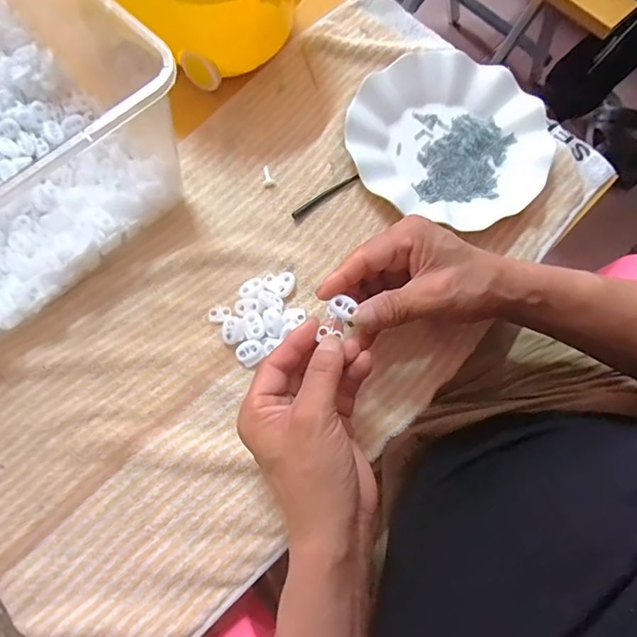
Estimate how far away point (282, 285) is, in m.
0.378
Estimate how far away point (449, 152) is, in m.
0.405
